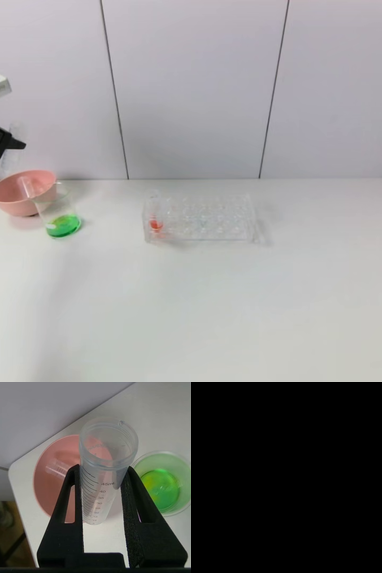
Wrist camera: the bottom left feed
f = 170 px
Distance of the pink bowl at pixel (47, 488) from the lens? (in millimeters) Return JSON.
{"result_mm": 318}
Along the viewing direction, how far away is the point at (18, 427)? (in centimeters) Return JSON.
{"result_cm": 31.1}
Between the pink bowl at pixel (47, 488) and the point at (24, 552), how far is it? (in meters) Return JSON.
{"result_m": 1.097}
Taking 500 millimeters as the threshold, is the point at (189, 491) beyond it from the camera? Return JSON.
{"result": false}
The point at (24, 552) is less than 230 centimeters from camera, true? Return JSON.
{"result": true}
